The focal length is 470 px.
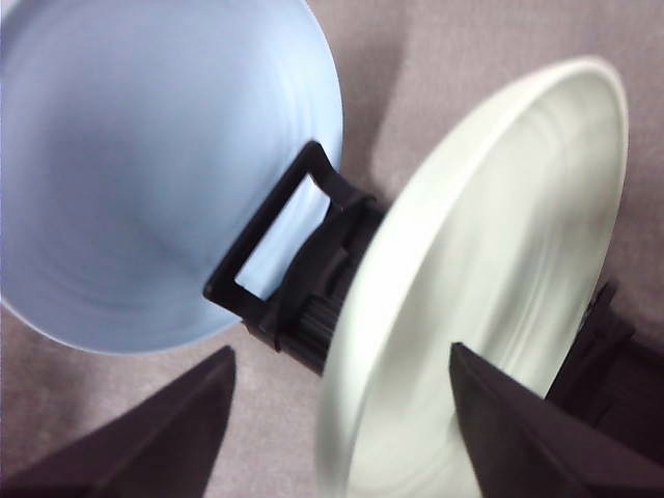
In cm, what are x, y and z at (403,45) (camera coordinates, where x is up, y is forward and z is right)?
(16.0, 37.1, 4.9)

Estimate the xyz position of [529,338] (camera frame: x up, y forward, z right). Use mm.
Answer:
(-48, 247, 99)

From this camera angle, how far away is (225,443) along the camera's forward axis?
291 millimetres

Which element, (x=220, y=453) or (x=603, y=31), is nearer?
(x=220, y=453)

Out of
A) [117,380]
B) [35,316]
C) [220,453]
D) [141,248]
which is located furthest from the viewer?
[117,380]

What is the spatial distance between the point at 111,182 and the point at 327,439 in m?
0.17

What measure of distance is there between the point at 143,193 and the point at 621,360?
10.63 inches

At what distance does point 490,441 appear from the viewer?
9.8 centimetres

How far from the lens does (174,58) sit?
0.22 m

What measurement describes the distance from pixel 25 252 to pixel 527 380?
24.4cm

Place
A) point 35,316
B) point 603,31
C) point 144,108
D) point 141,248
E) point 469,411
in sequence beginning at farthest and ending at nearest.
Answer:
point 603,31
point 141,248
point 144,108
point 35,316
point 469,411

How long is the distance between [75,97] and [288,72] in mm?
112

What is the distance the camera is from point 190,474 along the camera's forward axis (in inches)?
3.76

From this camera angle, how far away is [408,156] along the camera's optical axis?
1.098 ft

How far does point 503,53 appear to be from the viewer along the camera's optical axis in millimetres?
351

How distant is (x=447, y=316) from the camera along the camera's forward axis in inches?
7.15

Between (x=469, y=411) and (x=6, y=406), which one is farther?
(x=6, y=406)

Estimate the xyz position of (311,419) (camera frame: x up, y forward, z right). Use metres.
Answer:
(-0.105, 0.286, -0.018)

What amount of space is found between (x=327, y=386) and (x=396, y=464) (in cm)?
7.3

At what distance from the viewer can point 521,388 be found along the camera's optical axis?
100 mm

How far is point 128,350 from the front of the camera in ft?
0.79

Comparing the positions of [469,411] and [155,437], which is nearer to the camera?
[155,437]

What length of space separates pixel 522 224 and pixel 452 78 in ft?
0.60
